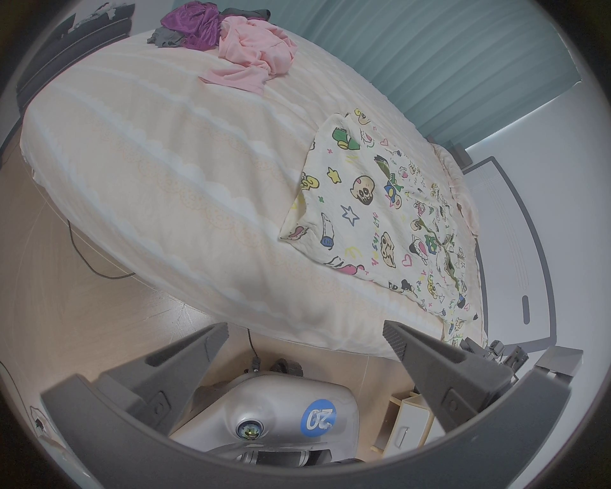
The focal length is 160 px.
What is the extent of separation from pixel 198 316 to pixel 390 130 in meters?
0.887

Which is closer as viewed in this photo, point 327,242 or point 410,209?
point 327,242

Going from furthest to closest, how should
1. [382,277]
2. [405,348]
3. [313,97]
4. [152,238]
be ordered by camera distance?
[313,97], [382,277], [152,238], [405,348]

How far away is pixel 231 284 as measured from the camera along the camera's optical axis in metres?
0.137

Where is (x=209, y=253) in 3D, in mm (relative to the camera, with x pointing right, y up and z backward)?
(-79, -8, -127)

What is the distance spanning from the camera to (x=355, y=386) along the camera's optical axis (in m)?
0.572

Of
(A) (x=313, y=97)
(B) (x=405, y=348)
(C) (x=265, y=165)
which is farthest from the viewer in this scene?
(A) (x=313, y=97)

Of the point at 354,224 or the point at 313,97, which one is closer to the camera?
the point at 354,224

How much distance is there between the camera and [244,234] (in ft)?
0.454

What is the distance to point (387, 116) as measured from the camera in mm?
545

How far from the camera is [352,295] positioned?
177mm

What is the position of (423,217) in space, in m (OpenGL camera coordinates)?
(0.266, 0.059, -0.318)

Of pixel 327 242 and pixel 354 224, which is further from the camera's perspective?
pixel 354 224

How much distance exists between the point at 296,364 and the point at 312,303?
421 mm

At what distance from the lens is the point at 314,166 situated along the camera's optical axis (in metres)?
0.181

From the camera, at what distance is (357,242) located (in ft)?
0.589

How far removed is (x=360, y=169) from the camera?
224 mm

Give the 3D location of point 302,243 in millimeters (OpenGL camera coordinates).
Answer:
(-2, 1, -150)

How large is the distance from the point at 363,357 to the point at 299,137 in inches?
32.99

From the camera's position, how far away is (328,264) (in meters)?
0.158

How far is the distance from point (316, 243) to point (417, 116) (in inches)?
70.90

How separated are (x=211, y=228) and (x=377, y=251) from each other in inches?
7.24

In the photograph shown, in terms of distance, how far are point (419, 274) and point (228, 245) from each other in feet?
0.977
